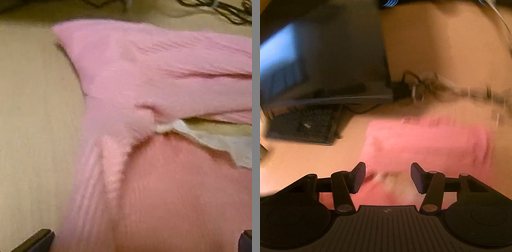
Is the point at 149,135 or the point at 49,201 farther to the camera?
the point at 149,135

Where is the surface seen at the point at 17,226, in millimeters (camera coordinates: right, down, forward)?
(-62, 56, 189)

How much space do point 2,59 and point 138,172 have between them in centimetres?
17.3

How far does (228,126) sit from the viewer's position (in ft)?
0.923

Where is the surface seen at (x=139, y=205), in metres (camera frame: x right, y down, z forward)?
(0.008, 0.048, 0.209)

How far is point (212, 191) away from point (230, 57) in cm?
13.9

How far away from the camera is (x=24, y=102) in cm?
27.1

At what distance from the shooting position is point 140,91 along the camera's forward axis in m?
0.264

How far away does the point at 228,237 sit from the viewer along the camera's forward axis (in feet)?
0.682

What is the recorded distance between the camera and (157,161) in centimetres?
23.6

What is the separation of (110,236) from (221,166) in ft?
0.350

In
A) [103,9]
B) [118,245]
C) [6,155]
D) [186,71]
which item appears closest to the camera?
[118,245]

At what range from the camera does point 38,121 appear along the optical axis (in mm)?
258

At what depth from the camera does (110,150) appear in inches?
9.04

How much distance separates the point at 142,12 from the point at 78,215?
0.337m

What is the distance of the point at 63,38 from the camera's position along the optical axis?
0.313 meters

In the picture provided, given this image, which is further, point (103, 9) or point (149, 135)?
point (103, 9)

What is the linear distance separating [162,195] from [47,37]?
8.57 inches

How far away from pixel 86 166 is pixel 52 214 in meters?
0.042

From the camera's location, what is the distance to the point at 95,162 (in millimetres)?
228

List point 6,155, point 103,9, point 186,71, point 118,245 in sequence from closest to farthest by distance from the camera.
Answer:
point 118,245 → point 6,155 → point 186,71 → point 103,9

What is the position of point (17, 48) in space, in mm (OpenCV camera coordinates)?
(-106, -76, 326)

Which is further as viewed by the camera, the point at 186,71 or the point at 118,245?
the point at 186,71
